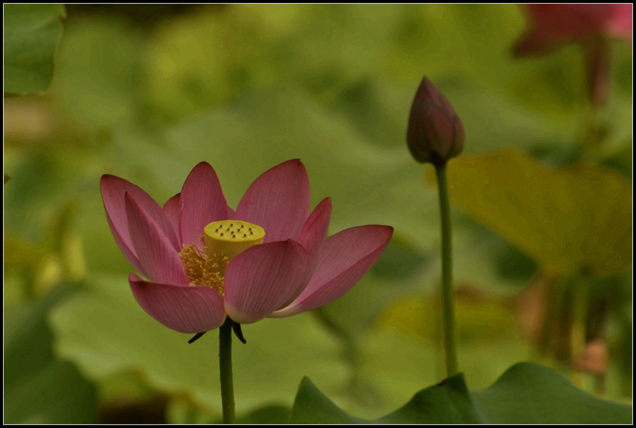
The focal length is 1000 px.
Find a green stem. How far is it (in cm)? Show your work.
Location: (447, 271)
Edge pixels: (441, 163), (451, 374)
Span in pixels = sqrt((451 - 441)**2 + (374 - 163)**2) = 211 px
Physical span ~ 14.2 cm
Depth = focal length * physical span / span in pixels = 1000 * 14.2 / 211 = 67.3 cm
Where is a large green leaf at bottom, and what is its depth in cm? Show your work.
Location: (195, 364)
Edge pixels: (53, 326), (345, 374)
Span in pixels = sqrt((345 - 53)**2 + (374 - 326)**2) = 296 px
Physical span ~ 29.2 cm
Depth = focal length * physical span / span in pixels = 1000 * 29.2 / 296 = 98.6 cm
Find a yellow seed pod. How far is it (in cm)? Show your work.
Location: (230, 240)
Edge pixels: (205, 248), (263, 229)
Span in pixels = sqrt((263 - 205)**2 + (248 - 229)**2) = 61 px
Physical span ~ 3.6 cm
Depth = focal length * physical span / span in pixels = 1000 * 3.6 / 61 = 59.0 cm
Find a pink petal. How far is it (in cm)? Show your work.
Location: (341, 266)
Edge pixels: (272, 317), (389, 226)
Span in pixels = sqrt((389 - 272)**2 + (317 - 226)**2) = 148 px
Physical span ~ 8.7 cm
Depth = focal length * physical span / span in pixels = 1000 * 8.7 / 148 = 58.8 cm
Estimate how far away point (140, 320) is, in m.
1.016
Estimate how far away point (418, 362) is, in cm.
136.9
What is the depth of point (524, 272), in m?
1.226
